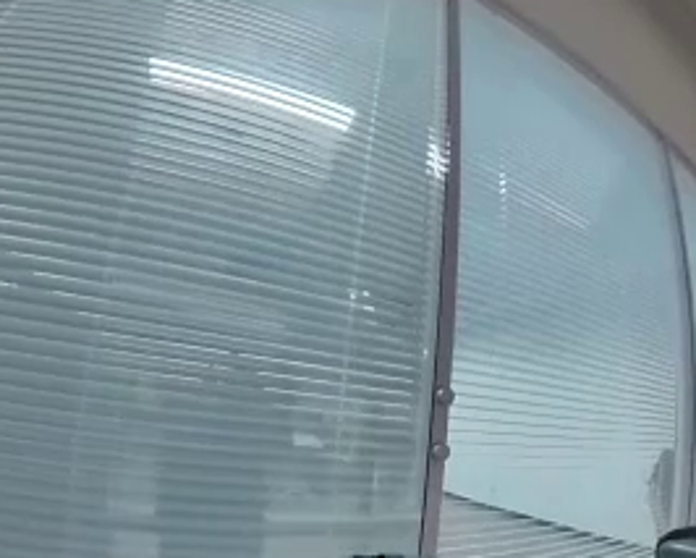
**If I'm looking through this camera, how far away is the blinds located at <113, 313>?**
About 527 millimetres

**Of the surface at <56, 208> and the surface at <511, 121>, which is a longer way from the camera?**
The surface at <511, 121>

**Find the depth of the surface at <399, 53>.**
About 886 millimetres

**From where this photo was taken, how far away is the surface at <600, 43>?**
About 1336 millimetres

